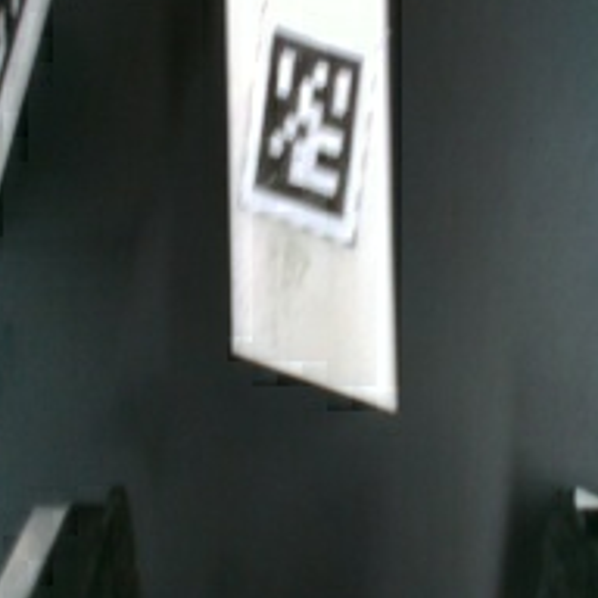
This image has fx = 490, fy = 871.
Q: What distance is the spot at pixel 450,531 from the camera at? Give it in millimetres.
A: Looking through the camera, the spot at pixel 450,531 is about 134 mm away.
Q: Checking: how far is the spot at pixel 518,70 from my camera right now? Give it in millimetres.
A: The spot at pixel 518,70 is at a depth of 140 mm.
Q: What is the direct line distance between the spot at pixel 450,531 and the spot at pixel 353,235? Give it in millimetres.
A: As the crow flies, the spot at pixel 450,531 to the spot at pixel 353,235 is 60 mm.
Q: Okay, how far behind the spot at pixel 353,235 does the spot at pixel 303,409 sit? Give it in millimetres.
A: The extra depth of the spot at pixel 303,409 over the spot at pixel 353,235 is 33 mm.
